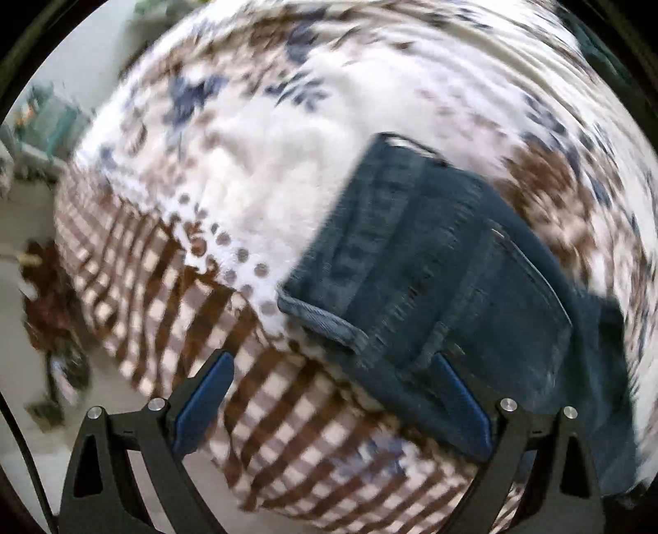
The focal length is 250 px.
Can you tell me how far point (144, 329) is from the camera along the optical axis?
0.194 metres

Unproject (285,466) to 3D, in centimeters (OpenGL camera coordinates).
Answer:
(-3.9, -15.9, -17.2)

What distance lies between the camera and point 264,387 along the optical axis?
0.178 metres

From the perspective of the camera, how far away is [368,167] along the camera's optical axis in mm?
167

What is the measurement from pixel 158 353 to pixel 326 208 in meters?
0.198

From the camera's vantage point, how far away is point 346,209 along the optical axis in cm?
16.8

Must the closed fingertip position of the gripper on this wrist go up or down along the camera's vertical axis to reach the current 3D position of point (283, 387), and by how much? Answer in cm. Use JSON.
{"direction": "down", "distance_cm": 4.7}

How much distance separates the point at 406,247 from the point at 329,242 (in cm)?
5.1

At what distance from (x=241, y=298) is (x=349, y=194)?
10.9 centimetres

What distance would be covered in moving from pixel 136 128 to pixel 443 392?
1.394ft

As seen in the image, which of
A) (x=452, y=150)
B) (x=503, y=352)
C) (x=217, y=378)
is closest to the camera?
(x=217, y=378)

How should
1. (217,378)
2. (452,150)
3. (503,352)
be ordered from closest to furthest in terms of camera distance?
(217,378)
(503,352)
(452,150)

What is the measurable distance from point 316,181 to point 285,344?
123 mm

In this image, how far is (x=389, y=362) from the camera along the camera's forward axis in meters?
0.154

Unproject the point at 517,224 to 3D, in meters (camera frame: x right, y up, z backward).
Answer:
(0.135, 0.040, -0.143)

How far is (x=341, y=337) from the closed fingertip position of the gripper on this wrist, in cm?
2.7

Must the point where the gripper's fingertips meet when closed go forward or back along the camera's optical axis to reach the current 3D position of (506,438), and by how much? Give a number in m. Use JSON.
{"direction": "back", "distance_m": 0.083}

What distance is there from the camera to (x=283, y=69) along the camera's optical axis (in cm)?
19.9

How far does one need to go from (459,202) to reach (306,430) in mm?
201

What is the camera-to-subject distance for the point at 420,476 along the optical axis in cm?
16.0

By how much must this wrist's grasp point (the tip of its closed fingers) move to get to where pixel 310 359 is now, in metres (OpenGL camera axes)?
(-0.014, -0.023, -0.046)

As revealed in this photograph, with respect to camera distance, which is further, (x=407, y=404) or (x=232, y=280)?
(x=232, y=280)

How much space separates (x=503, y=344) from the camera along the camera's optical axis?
14.2cm

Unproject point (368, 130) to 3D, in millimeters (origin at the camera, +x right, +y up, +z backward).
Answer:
(32, 124, -182)

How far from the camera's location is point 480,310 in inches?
5.68

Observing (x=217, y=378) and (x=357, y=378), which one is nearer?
(x=217, y=378)

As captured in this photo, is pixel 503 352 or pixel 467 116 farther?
pixel 467 116
